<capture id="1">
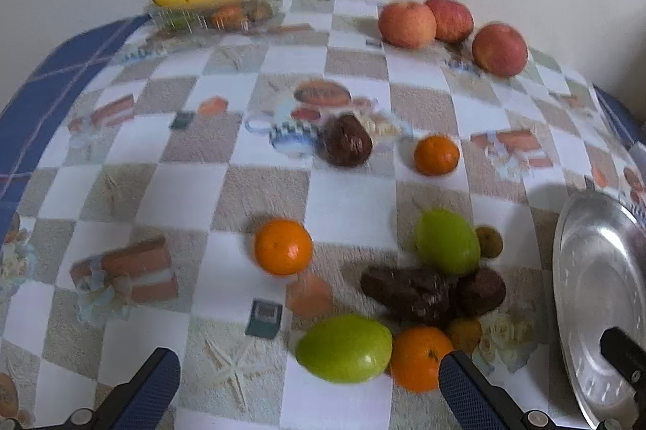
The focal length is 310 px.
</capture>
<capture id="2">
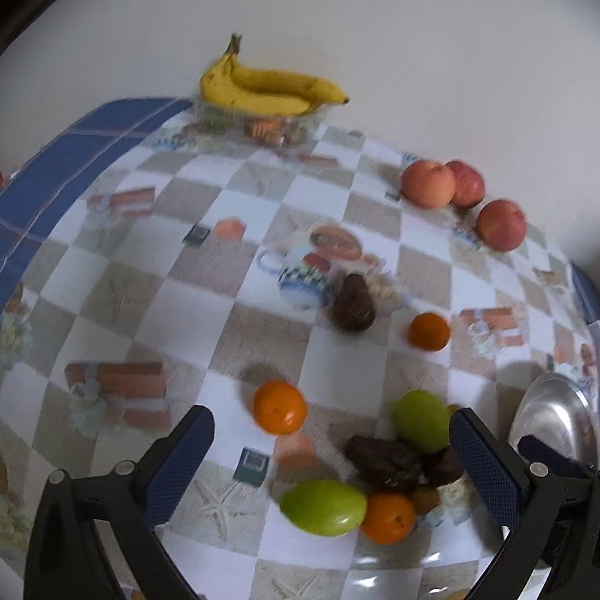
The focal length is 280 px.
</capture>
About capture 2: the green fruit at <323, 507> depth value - 5.6 in
